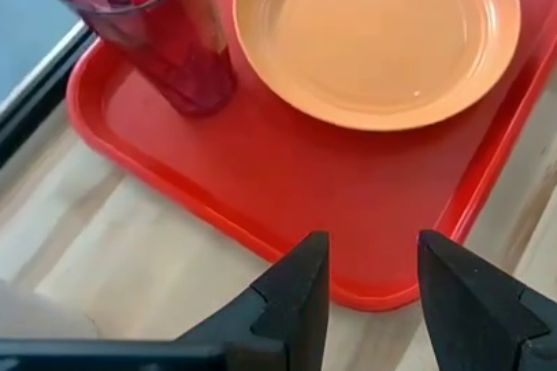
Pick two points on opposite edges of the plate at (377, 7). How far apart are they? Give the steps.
Real span: about 24.1 cm
Edges: (236, 28), (519, 28)
Span in pixels = 519 - 236 = 283 px
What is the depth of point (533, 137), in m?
0.39
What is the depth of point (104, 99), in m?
0.39
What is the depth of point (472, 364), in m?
0.07
